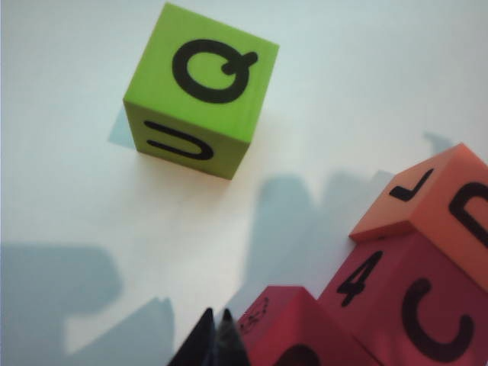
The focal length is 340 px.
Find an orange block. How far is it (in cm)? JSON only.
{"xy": [436, 198], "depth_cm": 15.1}
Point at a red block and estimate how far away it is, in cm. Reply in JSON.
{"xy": [287, 331], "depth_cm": 12.1}
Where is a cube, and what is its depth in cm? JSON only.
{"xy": [194, 98], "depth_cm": 13.9}
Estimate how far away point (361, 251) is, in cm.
17.6
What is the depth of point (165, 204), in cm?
17.4
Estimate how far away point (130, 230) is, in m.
0.167
